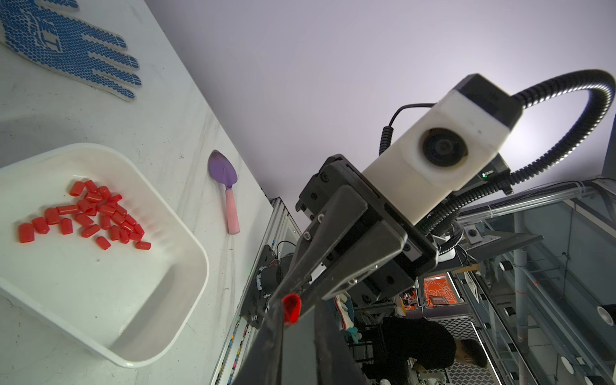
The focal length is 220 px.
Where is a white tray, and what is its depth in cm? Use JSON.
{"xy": [120, 295], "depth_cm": 29.8}
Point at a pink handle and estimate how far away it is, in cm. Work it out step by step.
Position in the image: (232, 210)
Edges: (229, 189), (234, 234)
Span in pixels = √((234 - 229)² + (234 - 189)²) = 45 px
Actual span ≈ 10.5 cm
Depth = focal length · actual span / span in pixels = 220 · 10.5 / 45 = 51.3 cm
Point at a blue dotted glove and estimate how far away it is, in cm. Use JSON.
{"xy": [58, 42], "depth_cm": 31.8}
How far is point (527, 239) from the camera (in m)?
0.567
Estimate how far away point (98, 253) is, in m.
0.288
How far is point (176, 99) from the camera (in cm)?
50.1
